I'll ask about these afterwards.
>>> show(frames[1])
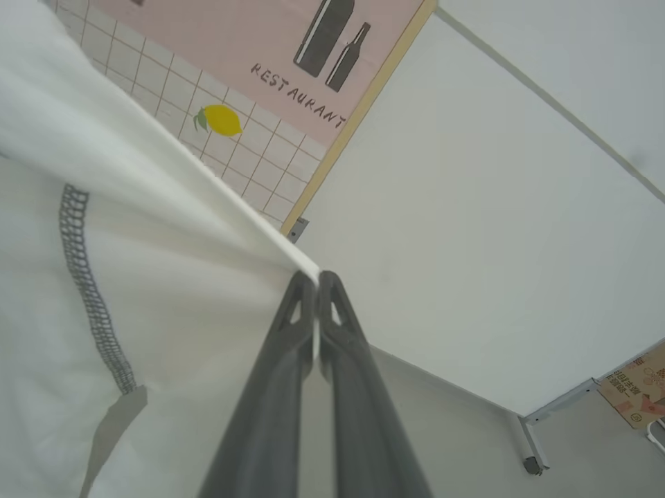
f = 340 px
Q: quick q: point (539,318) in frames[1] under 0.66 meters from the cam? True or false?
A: false
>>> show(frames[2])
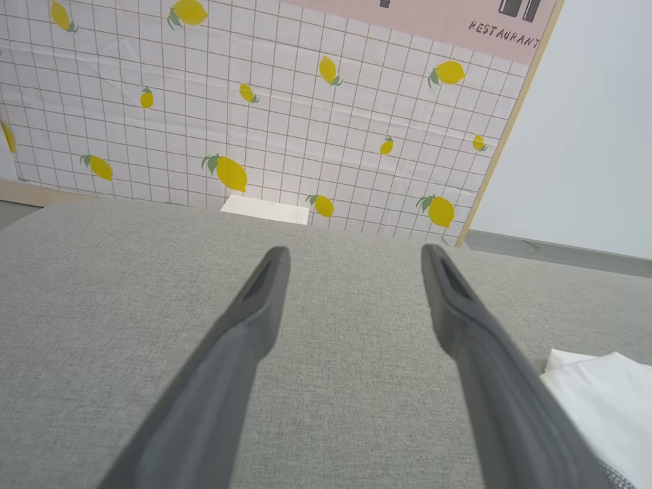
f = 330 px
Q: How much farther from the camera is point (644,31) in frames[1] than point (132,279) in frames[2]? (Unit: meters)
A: 0.374 meters
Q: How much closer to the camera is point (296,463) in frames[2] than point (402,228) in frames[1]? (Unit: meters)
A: 0.717 meters
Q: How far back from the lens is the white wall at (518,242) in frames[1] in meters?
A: approx. 0.912 meters
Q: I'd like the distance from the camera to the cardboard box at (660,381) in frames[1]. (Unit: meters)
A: approx. 1.829 meters
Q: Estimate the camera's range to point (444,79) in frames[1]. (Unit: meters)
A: approx. 0.714 meters
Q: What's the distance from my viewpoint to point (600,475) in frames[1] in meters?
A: approx. 1.442 meters
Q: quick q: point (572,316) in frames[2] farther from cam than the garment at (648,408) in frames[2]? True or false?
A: true
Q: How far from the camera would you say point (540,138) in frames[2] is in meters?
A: approx. 1.003 meters
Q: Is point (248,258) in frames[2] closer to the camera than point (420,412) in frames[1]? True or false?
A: true
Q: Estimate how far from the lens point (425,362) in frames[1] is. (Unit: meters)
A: approx. 1.169 meters
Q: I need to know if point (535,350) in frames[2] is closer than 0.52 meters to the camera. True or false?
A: true
